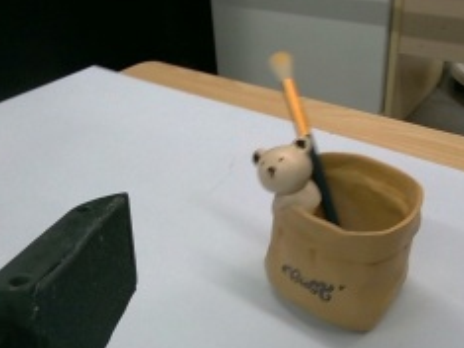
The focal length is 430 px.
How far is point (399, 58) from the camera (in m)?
1.434
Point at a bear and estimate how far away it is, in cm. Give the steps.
Pixel: (283, 163)
Edges: (280, 147), (297, 204)
Apparent span = √((297 − 280)² + (204 − 147)²) = 59 px
True span ≈ 2.9 cm
Distance from the camera = focal length × true span / apparent span = 430 × 2.9 / 59 = 21.1 cm
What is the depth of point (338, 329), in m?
0.243
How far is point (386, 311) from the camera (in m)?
0.245
